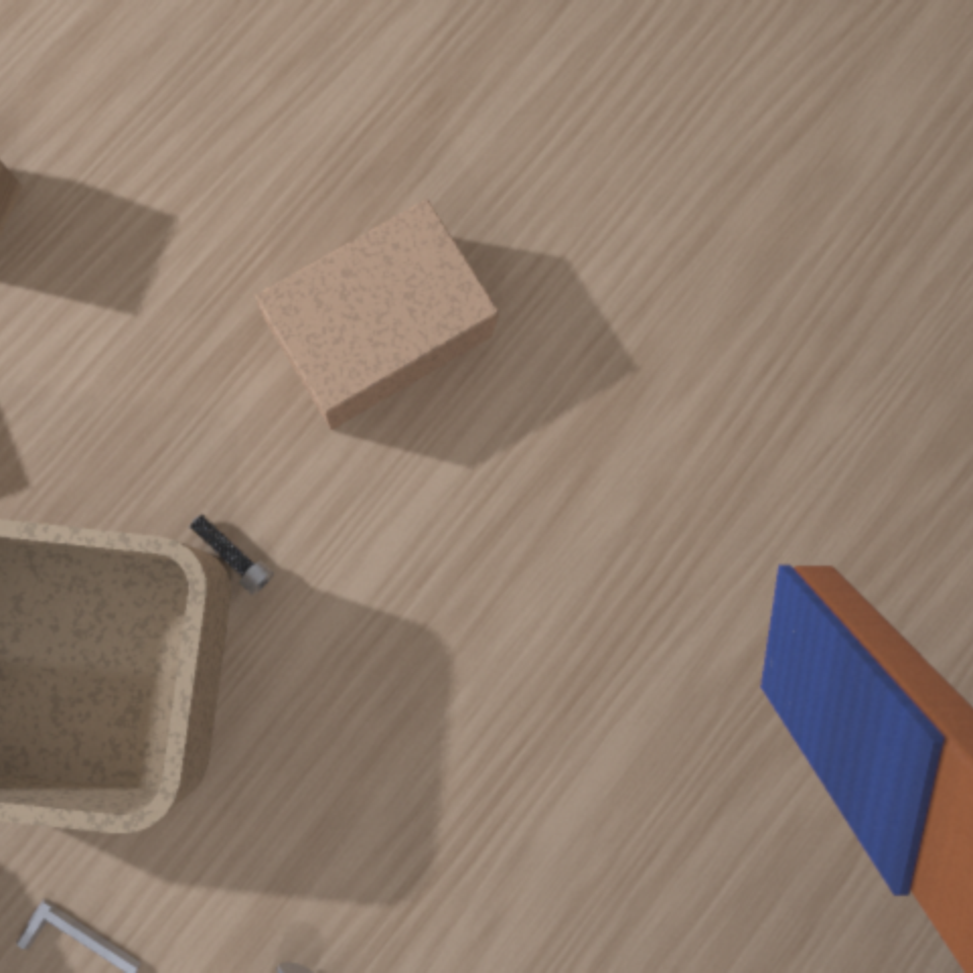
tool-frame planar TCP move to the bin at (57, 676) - Left by 13 cm; down by 14 cm
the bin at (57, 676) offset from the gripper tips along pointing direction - 22 cm
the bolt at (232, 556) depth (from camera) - 38 cm
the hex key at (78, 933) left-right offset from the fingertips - Left by 12 cm
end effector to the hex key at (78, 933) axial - 18 cm
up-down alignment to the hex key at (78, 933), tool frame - Down by 22 cm
